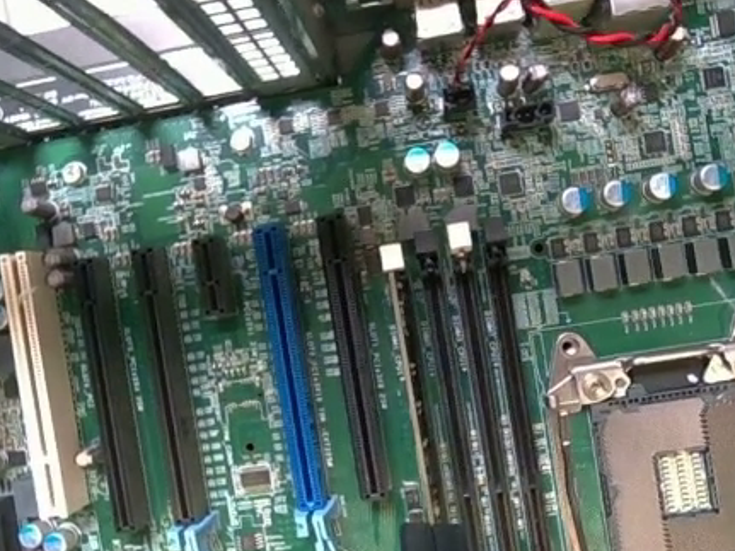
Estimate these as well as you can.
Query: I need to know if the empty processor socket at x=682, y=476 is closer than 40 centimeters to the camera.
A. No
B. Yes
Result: B.
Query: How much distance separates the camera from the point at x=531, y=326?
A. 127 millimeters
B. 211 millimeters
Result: B.
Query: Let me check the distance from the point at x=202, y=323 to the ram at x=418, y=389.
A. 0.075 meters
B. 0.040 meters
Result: A.
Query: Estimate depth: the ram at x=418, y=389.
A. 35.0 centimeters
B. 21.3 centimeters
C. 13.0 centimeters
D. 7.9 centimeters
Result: B.
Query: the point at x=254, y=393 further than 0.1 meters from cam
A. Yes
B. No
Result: A.
